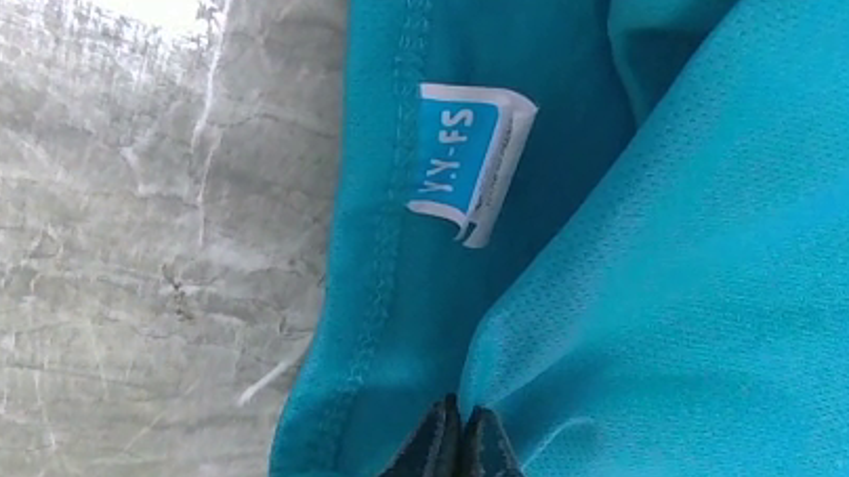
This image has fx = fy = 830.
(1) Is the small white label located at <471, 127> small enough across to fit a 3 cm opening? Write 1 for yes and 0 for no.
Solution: 1
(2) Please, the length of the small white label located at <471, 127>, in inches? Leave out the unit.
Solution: 1
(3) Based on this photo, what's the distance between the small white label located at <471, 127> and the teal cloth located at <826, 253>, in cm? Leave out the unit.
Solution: 7
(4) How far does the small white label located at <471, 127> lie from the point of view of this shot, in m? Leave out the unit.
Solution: 0.14
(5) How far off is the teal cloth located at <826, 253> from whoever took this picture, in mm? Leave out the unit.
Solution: 155
